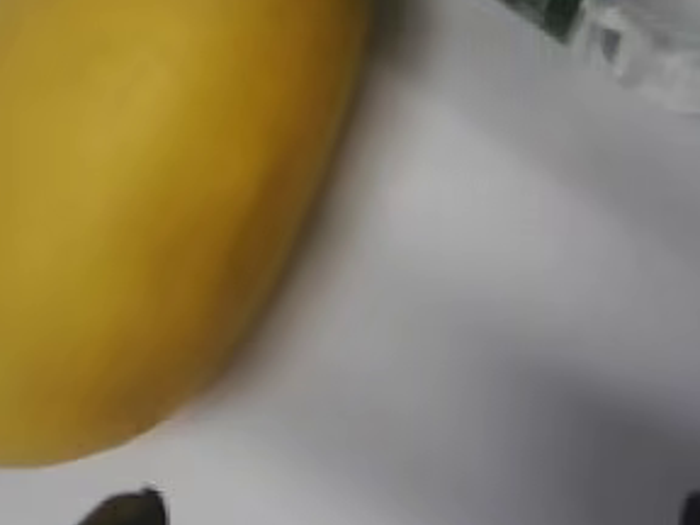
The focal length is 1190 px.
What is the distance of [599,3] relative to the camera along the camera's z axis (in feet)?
0.593

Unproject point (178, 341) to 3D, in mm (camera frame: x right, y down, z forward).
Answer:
(-29, 14, 206)

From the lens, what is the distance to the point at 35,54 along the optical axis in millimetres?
196

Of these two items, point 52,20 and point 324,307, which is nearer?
point 52,20

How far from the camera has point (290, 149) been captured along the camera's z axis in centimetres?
20.2

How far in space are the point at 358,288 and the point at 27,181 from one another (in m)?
0.071

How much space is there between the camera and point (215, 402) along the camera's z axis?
0.247m

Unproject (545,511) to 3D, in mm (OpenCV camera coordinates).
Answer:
(38, 49, 233)

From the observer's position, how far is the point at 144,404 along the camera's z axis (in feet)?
0.705

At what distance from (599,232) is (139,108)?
91mm

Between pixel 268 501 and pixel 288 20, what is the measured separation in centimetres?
10.2

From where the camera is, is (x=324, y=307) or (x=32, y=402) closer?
(x=32, y=402)

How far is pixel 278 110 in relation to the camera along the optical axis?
19.7 centimetres

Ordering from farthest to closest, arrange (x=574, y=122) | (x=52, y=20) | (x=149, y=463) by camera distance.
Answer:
1. (x=149, y=463)
2. (x=574, y=122)
3. (x=52, y=20)

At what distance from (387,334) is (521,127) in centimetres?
4.9

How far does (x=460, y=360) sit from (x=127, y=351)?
0.068 meters

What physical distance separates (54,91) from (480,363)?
9.6 centimetres

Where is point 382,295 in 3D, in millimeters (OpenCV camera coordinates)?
(7, 7, 238)

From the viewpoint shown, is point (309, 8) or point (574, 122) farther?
point (574, 122)

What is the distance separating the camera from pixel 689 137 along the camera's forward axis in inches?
8.78

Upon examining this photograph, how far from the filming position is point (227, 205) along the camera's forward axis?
197 mm

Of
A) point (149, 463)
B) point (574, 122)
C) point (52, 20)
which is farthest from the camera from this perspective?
point (149, 463)

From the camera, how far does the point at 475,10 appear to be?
231mm
